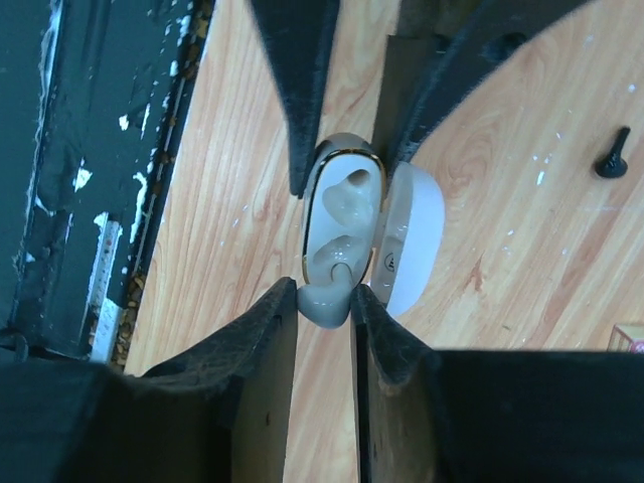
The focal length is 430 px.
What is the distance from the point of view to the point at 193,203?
0.266 meters

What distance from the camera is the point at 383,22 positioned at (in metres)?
0.231

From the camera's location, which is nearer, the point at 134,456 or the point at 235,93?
the point at 134,456

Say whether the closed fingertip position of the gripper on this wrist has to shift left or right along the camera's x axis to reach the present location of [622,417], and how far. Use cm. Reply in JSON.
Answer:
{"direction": "right", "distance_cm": 2.1}

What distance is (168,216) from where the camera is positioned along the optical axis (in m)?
0.269

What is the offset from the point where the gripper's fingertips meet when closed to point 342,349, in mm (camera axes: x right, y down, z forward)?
(14, 58, 151)

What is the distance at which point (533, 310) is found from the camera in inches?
11.40

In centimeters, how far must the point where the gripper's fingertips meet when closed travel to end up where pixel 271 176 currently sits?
12.8

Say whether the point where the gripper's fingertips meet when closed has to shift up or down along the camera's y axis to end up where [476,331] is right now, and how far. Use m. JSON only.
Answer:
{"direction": "down", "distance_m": 0.045}

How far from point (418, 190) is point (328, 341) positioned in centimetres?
19.8

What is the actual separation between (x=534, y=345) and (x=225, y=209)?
0.759ft

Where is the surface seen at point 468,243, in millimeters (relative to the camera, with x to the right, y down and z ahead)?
(94, 1, 273)

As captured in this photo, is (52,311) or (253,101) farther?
(52,311)

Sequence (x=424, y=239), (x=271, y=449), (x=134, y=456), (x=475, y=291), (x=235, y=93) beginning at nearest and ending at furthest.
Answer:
(x=134, y=456) < (x=271, y=449) < (x=424, y=239) < (x=235, y=93) < (x=475, y=291)

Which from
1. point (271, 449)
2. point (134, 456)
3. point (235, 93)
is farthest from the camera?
point (235, 93)

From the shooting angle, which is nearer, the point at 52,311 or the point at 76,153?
the point at 76,153

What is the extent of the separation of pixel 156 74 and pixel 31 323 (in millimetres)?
185

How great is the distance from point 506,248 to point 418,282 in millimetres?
171

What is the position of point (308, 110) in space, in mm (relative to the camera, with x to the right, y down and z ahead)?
(-3, -34, 111)

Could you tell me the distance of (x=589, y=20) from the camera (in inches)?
9.03

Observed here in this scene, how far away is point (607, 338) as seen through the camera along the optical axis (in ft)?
0.973

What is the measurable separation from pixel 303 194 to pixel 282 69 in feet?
0.180

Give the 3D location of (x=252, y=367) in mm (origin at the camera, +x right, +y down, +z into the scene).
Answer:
(-13, 23, 81)

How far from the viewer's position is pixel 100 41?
0.236m

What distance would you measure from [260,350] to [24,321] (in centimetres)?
27.4

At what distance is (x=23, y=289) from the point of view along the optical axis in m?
0.283

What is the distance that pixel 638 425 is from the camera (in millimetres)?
30
